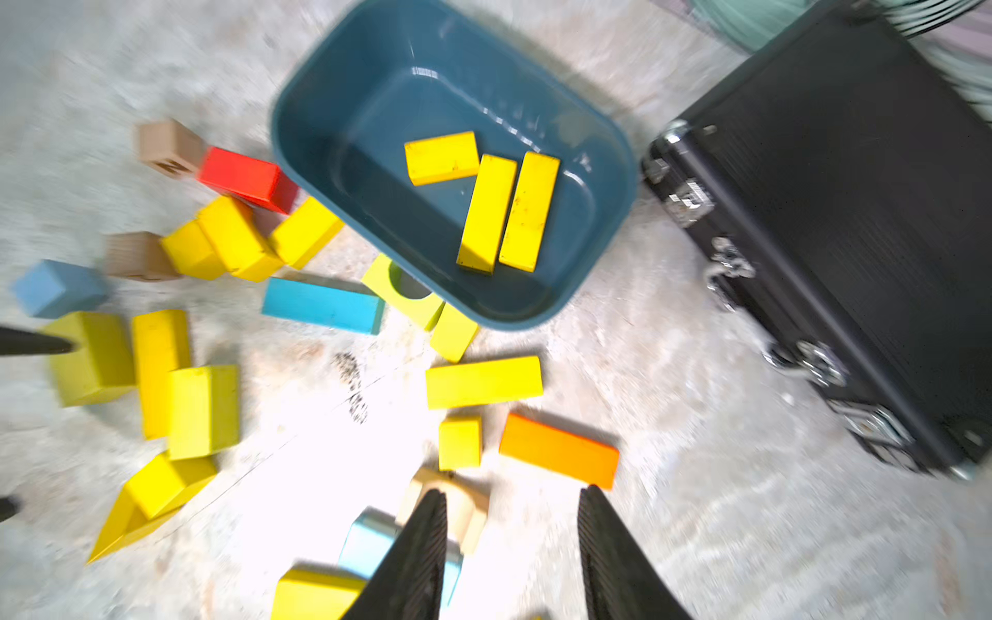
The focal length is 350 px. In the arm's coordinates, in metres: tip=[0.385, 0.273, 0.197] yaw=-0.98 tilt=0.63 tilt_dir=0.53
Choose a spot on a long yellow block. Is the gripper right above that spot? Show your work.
Long yellow block: at (539, 171)
Going straight down, the gripper lands at: (493, 415)
Offset right in the picture ≈ 0.036 m
Offset up in the picture ≈ 0.185 m
Picture right, in the arm's axes = (cos(yaw), sin(yaw)) = (cos(-0.98), sin(-0.98)) = (0.557, -0.830)
Picture up, in the arm's axes = (-sin(yaw), cos(yaw)) = (0.830, 0.557)
Move = offset right × picture right + offset up × picture up = 0.036 × (0.557, -0.830) + 0.185 × (0.830, 0.557) = (0.174, 0.073) m
New position = tip + move = (0.385, 0.273) + (0.174, 0.073) = (0.559, 0.346) m
Distance to move = √(0.174² + 0.073²) = 0.189 m
Lined up (within 0.02 m)? 0.189 ≥ 0.02, so no
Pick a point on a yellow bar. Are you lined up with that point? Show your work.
Yellow bar: at (504, 380)
Going straight down, the gripper lands at: (493, 415)
Offset right in the picture ≈ 0.008 m
Offset up in the picture ≈ 0.027 m
Picture right, in the arm's axes = (cos(yaw), sin(yaw)) = (cos(-0.98), sin(-0.98)) = (0.557, -0.830)
Picture up, in the arm's axes = (-sin(yaw), cos(yaw)) = (0.830, 0.557)
Move = offset right × picture right + offset up × picture up = 0.008 × (0.557, -0.830) + 0.027 × (0.830, 0.557) = (0.027, 0.008) m
New position = tip + move = (0.385, 0.273) + (0.027, 0.008) = (0.412, 0.281) m
Distance to move = √(0.027² + 0.008²) = 0.028 m
Lined up (within 0.02 m)? 0.028 ≥ 0.02, so no
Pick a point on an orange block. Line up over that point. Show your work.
Orange block: at (570, 455)
Going straight down, the gripper lands at: (493, 415)
Offset right in the picture ≈ 0.059 m
Offset up in the picture ≈ -0.027 m
Picture right, in the arm's axes = (cos(yaw), sin(yaw)) = (cos(-0.98), sin(-0.98)) = (0.557, -0.830)
Picture up, in the arm's axes = (-sin(yaw), cos(yaw)) = (0.830, 0.557)
Move = offset right × picture right + offset up × picture up = 0.059 × (0.557, -0.830) + (-0.027) × (0.830, 0.557) = (0.010, -0.064) m
New position = tip + move = (0.385, 0.273) + (0.010, -0.064) = (0.395, 0.209) m
Distance to move = √(0.010² + (-0.064)²) = 0.065 m
Lined up already (within 0.02 m)? 0.065 ≥ 0.02, so no
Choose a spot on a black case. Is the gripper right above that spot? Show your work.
Black case: at (821, 173)
Going straight down, the gripper lands at: (493, 415)
Offset right in the picture ≈ 0.241 m
Offset up in the picture ≈ 0.169 m
Picture right, in the arm's axes = (cos(yaw), sin(yaw)) = (cos(-0.98), sin(-0.98)) = (0.557, -0.830)
Picture up, in the arm's axes = (-sin(yaw), cos(yaw)) = (0.830, 0.557)
Move = offset right × picture right + offset up × picture up = 0.241 × (0.557, -0.830) + 0.169 × (0.830, 0.557) = (0.275, -0.106) m
New position = tip + move = (0.385, 0.273) + (0.275, -0.106) = (0.660, 0.167) m
Distance to move = √(0.275² + (-0.106)²) = 0.295 m
Lined up (within 0.02 m)? 0.295 ≥ 0.02, so no
